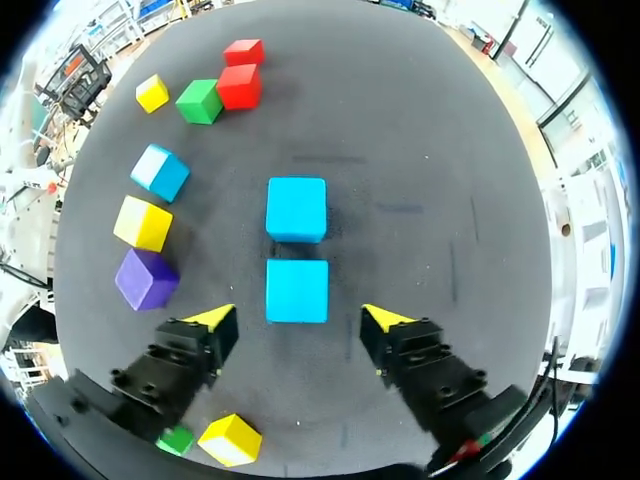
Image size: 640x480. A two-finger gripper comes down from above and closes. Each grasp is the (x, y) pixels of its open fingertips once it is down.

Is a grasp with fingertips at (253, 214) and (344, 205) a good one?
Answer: Yes

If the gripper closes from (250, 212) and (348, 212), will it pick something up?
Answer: Yes

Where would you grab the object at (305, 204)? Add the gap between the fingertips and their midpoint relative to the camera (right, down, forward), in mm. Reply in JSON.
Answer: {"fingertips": [[256, 216], [341, 218]], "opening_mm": 52, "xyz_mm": [-5, -10, 128]}

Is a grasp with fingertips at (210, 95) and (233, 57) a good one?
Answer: No

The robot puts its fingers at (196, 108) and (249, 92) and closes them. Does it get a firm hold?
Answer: No

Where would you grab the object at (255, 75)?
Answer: [[179, 116], [270, 87]]

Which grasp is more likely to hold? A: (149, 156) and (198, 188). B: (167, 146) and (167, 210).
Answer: A

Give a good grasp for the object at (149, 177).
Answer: [[142, 197], [173, 149]]

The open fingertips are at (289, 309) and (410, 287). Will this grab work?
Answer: No

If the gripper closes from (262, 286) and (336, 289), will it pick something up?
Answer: Yes

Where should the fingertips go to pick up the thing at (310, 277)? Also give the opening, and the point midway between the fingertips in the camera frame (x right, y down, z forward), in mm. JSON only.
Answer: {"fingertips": [[255, 287], [344, 289]], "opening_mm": 52, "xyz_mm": [-4, 32, 119]}

